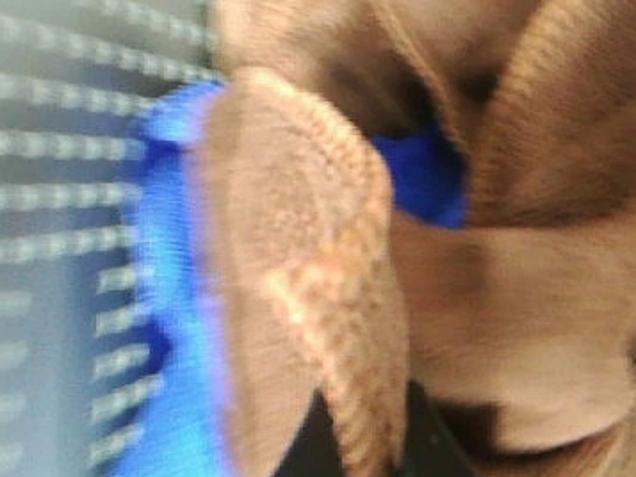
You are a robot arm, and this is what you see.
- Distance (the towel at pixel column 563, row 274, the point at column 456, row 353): 22 millimeters.
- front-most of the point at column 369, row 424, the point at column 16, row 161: The point at column 369, row 424.
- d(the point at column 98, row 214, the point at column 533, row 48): 96 millimeters.
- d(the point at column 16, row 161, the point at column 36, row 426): 54 millimeters.
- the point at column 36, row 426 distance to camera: 179 millimeters.
